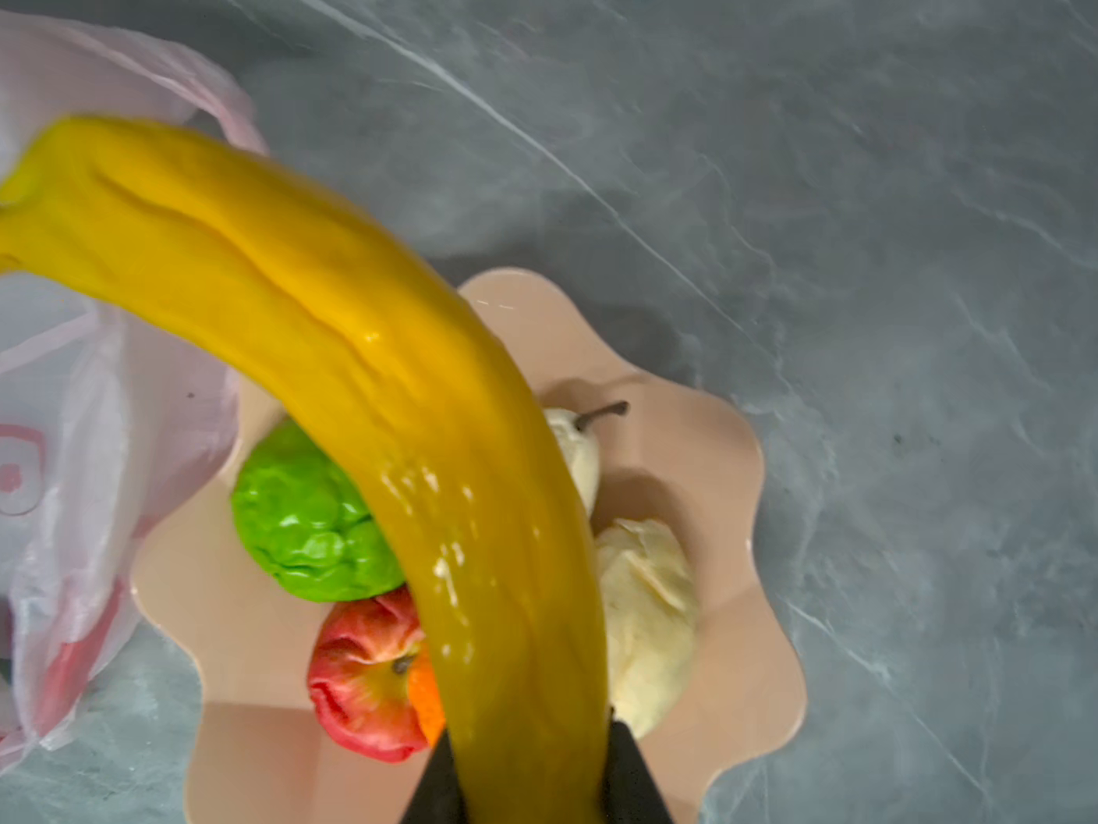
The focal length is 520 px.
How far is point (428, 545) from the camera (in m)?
0.067
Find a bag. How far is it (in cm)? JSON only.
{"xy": [70, 417], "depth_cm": 15.6}
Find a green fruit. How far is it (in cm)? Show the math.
Pixel: (304, 524)
Edges: (248, 457), (370, 596)
Apparent size = sqrt((370 - 248)^2 + (596 - 457)^2) = 185 px
Physical size ≈ 6.3 cm
Distance = focal length * physical size / apparent size = 520 * 6.3 / 185 = 17.7 cm
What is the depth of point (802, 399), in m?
0.252
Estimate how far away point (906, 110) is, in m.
0.244
